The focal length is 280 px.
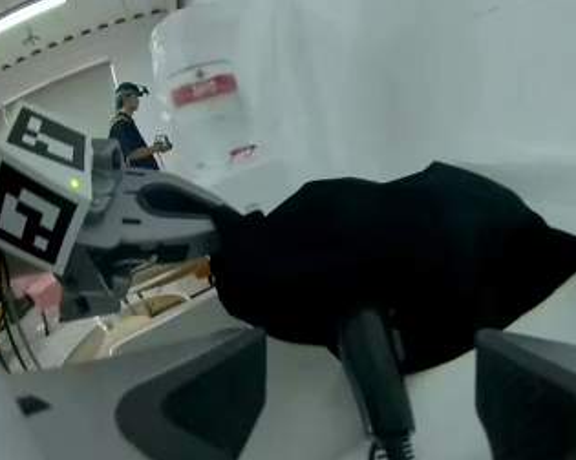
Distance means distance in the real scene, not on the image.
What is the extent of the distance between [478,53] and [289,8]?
62.3 cm

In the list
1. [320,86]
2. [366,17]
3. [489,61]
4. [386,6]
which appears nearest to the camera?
[489,61]

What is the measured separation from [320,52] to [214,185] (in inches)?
18.14

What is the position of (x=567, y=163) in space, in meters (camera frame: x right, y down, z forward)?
(0.301, -0.066, 0.195)

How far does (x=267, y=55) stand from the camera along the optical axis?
3.012 feet

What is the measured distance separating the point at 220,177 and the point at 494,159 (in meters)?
0.707

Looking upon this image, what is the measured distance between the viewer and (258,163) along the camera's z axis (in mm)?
865

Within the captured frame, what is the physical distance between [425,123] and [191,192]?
1.220 feet

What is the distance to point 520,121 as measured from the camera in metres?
0.239

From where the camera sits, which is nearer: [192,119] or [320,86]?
[320,86]

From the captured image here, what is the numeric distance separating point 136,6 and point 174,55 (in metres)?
3.548

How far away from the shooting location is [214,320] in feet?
0.889

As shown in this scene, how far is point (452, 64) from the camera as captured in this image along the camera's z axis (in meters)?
0.293

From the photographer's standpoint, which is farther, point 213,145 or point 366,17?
point 213,145

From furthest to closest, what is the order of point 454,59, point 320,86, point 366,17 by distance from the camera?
point 320,86
point 366,17
point 454,59

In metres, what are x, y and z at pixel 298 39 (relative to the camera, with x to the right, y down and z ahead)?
(0.006, -0.529, 0.669)

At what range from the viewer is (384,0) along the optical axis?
0.349m

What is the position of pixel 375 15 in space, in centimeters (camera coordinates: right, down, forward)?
(13.7, -38.2, 38.4)

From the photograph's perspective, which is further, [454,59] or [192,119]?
[192,119]

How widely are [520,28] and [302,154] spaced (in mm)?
799

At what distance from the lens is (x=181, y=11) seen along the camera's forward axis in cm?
69.1

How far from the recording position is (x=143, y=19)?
310.6cm

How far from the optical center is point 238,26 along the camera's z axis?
2.506 feet
